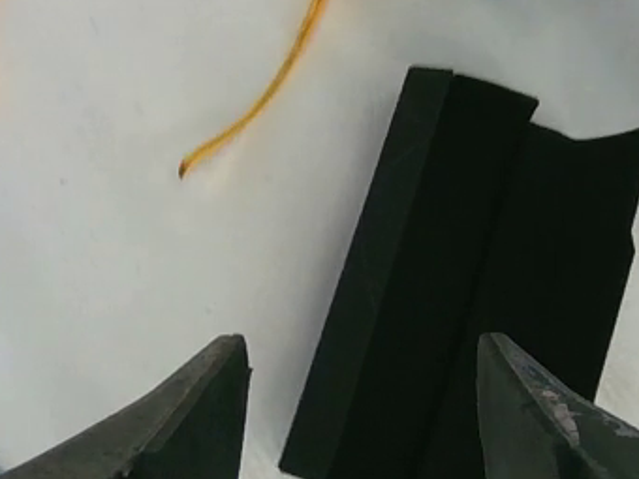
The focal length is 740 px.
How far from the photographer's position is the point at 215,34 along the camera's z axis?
318mm

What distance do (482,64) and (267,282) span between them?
0.129 meters

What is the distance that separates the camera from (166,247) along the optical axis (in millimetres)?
297

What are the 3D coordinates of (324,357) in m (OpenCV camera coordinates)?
(0.002, 0.043, 0.265)

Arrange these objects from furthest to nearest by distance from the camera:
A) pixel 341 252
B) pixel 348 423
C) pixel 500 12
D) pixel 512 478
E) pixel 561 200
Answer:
1. pixel 500 12
2. pixel 341 252
3. pixel 561 200
4. pixel 348 423
5. pixel 512 478

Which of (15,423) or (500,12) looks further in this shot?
(500,12)

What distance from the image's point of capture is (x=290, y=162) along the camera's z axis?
0.304 m

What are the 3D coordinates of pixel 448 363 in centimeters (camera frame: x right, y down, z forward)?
(4.8, 4.6, 27.1)

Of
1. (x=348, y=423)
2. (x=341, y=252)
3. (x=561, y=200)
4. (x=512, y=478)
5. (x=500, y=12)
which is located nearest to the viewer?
(x=512, y=478)

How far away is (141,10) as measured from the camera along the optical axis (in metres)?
0.322

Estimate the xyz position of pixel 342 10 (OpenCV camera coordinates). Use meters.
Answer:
(0.011, -0.099, 0.318)

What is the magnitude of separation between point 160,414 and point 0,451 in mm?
212

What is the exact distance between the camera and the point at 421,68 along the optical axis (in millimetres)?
286

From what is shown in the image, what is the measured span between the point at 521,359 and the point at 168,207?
0.667ft

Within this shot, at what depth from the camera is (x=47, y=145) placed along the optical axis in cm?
31.0

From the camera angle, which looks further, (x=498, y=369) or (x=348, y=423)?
(x=348, y=423)

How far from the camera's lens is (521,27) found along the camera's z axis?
0.313 metres

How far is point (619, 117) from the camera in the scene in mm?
302

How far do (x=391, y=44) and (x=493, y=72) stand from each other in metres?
0.045

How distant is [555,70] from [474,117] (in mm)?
52

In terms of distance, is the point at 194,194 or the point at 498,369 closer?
the point at 498,369

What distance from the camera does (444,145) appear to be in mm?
284

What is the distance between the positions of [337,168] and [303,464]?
0.119 meters
